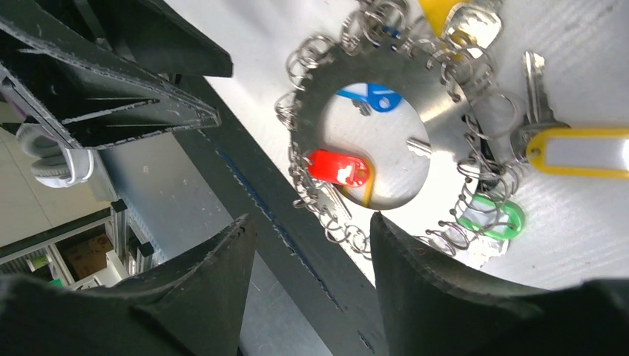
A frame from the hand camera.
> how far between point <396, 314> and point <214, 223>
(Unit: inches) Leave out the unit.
14.6
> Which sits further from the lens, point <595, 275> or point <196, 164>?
point <196, 164>
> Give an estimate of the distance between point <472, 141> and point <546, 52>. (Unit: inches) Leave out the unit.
2.0
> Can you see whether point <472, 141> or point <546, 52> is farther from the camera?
point <472, 141>
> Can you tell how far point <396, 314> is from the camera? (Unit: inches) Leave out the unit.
4.0
